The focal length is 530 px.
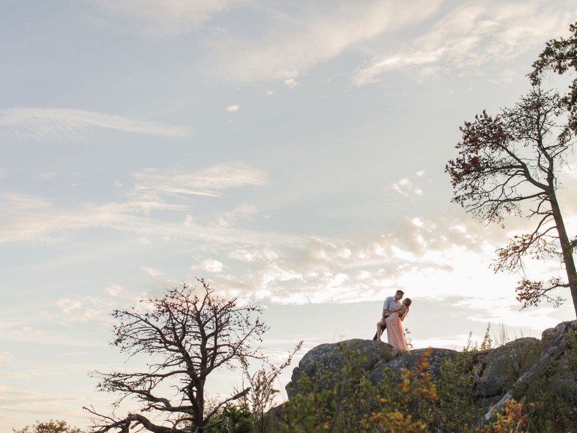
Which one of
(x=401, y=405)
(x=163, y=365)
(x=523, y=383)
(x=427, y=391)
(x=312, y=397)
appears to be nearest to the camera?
(x=312, y=397)

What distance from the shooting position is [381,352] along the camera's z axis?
48.8 feet

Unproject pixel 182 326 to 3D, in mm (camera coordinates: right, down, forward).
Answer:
(-2983, 3086, 14897)

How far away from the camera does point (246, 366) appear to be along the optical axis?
1472 centimetres

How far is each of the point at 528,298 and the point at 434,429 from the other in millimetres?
13118

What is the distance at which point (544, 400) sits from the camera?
10.2 metres

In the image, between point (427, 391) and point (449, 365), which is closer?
point (427, 391)

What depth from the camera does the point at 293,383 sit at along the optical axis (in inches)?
601

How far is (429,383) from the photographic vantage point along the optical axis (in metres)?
5.88

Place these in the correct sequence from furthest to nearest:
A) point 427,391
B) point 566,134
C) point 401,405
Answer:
point 566,134
point 401,405
point 427,391

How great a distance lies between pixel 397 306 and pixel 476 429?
33.1 feet

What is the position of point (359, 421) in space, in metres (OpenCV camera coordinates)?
(0.94, 2.68, 6.89)

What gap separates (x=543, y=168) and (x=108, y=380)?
695 inches

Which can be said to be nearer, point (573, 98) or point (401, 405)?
point (401, 405)

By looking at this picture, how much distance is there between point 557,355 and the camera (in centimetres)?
1194

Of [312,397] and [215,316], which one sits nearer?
[312,397]

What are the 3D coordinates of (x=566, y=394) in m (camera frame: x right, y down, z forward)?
(5.58, 3.58, 10.47)

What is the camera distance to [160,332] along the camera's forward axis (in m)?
14.9

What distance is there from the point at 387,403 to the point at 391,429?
1.37 metres

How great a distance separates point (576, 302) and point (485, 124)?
7.64 meters

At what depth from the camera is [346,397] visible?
7010mm

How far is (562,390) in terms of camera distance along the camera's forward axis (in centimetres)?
1056

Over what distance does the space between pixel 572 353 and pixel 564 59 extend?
416 inches
